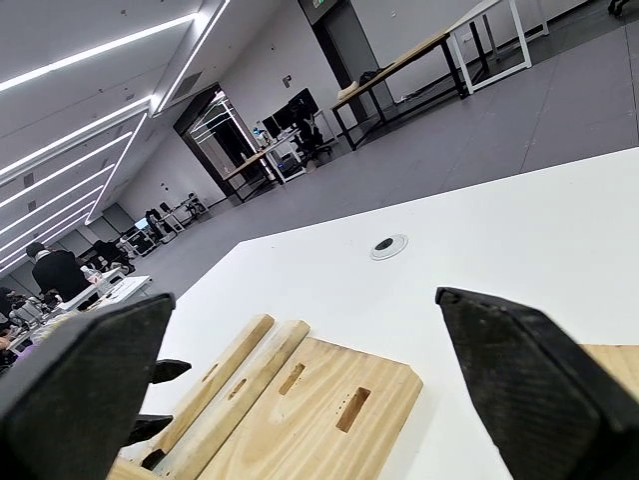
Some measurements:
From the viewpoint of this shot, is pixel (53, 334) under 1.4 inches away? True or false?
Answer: False
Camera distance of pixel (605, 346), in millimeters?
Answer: 174 millimeters or so.
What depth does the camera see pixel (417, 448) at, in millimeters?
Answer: Estimated at 199 millimeters.
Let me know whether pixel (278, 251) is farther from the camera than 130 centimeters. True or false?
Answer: False
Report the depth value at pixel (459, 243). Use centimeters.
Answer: I'd say 35 centimeters.
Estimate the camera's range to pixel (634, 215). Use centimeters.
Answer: 24 centimeters or so.
